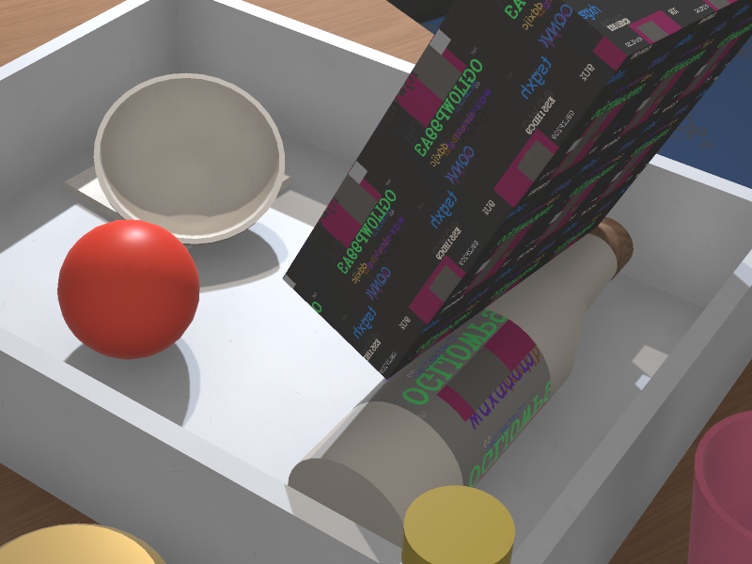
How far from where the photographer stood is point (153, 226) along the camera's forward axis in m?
0.634

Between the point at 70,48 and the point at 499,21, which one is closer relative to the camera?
the point at 499,21

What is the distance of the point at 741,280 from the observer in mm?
602

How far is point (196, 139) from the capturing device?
29.36 inches

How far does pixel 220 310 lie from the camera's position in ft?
2.239

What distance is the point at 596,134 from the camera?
0.483 meters

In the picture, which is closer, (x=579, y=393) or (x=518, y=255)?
(x=518, y=255)

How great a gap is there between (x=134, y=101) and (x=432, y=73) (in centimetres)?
30.5

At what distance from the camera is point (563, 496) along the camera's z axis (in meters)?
0.496

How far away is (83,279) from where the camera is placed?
0.612 meters

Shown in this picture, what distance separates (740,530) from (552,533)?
6.6cm

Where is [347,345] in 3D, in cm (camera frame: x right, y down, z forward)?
(-1.4, 3.1, 66.6)

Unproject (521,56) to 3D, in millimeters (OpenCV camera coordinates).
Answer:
(48, -74, 442)

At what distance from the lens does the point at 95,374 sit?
0.642m

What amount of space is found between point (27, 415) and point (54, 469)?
0.091 feet

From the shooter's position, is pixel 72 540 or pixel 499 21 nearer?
pixel 72 540

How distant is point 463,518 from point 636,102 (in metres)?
0.202
